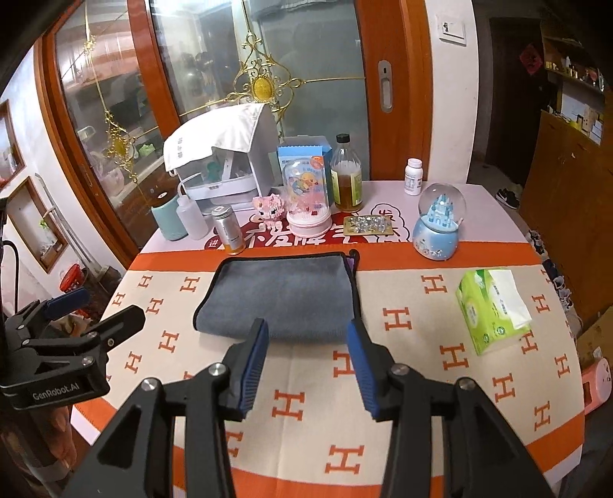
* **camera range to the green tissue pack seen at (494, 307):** 11 inches
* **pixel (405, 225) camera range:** 21 inches
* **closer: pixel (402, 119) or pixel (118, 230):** pixel (402, 119)
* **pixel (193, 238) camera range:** 24 inches
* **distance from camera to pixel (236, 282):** 18 inches
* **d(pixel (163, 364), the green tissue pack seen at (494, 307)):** 23 inches
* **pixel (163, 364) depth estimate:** 14 inches
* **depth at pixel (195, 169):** 23 inches
